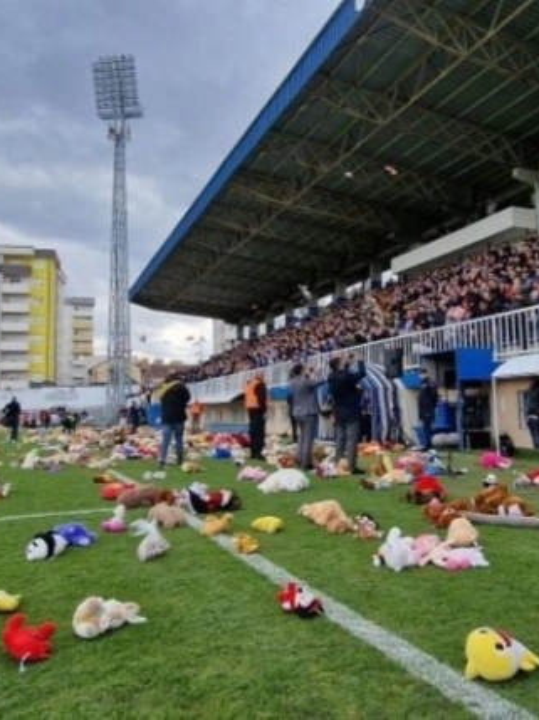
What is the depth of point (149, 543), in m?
4.887
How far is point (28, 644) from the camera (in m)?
3.016
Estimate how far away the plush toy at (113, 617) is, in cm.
333.0
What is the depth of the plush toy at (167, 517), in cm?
613.5
